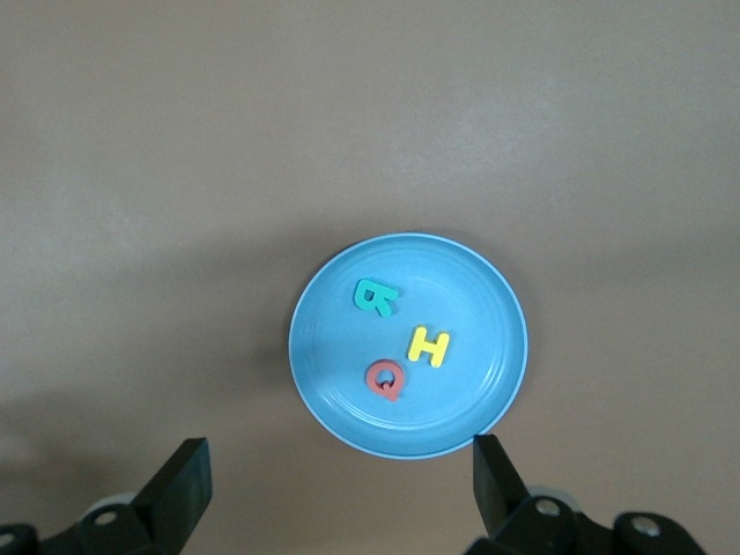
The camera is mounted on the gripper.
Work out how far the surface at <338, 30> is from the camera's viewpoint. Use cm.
Around 34.9 cm.
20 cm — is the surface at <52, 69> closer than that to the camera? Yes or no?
No.
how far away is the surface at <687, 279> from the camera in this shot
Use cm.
About 37.3 cm from the camera.
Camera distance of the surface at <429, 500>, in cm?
Depth: 42.2 cm.
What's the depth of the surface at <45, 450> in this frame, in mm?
That's 429 mm.
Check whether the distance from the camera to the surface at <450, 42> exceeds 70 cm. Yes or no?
No.
